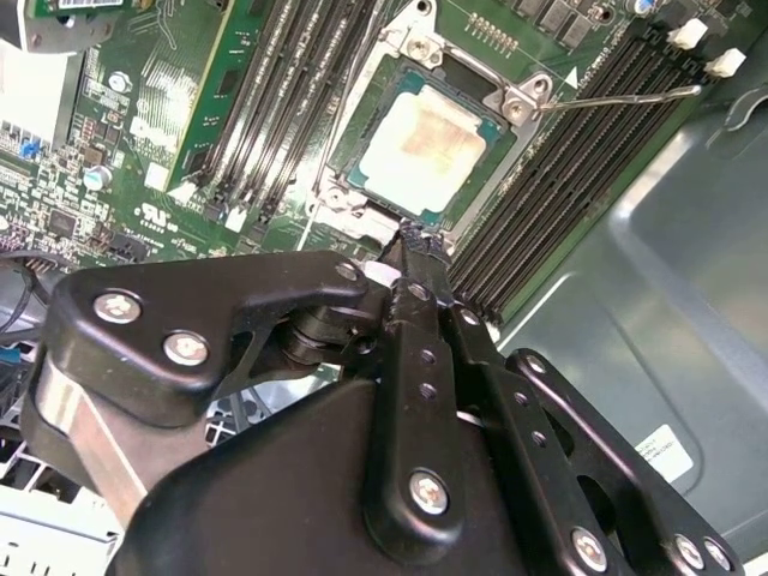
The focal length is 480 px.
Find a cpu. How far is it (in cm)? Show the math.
Location: (424, 149)
Opposite edges: (391, 201), (455, 102)
Size in the image = √((455 - 391)² + (201 - 102)²) = 118 px
True size ≈ 4.8 cm
Distance = focal length × true size / size in the image = 480 × 4.8 / 118 = 19.5 cm
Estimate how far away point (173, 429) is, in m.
0.07
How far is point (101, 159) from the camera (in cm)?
20.4
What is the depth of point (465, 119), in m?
0.19
